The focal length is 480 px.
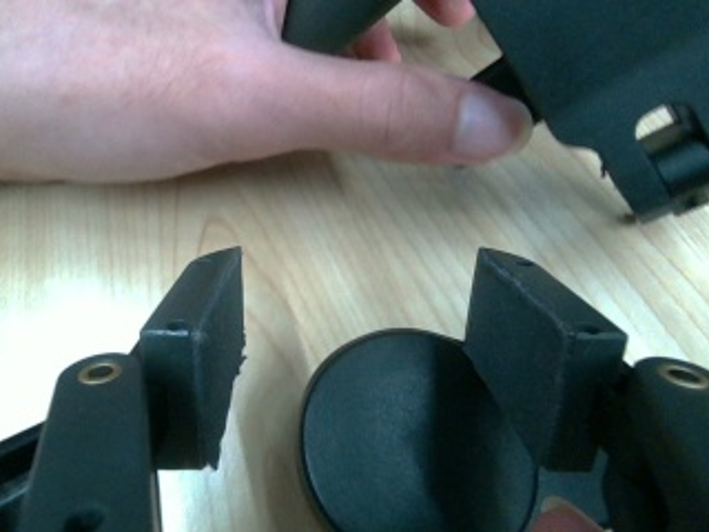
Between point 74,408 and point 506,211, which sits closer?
point 74,408

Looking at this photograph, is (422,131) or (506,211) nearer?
(422,131)

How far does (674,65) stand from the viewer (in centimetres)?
8.4

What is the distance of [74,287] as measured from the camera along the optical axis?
122mm

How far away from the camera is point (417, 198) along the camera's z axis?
14.9 centimetres

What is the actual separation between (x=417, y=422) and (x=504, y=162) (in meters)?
0.10

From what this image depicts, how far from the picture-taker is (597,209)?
15.4cm

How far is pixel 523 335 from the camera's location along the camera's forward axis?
8.1cm

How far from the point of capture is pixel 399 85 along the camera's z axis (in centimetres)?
10.4

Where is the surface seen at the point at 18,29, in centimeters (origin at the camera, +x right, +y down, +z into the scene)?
(-6.6, -4.6, 8.7)

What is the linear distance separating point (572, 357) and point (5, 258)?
0.14 metres

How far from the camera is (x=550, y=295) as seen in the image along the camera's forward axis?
80mm

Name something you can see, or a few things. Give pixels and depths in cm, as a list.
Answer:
- round black disc (406,433): 8.4 cm

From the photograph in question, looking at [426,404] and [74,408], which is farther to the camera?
[426,404]

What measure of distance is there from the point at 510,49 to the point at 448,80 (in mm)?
20

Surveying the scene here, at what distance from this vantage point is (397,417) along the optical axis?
0.278 feet

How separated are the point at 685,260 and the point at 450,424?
0.10 meters

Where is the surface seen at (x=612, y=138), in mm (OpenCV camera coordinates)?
(46, -23, 91)
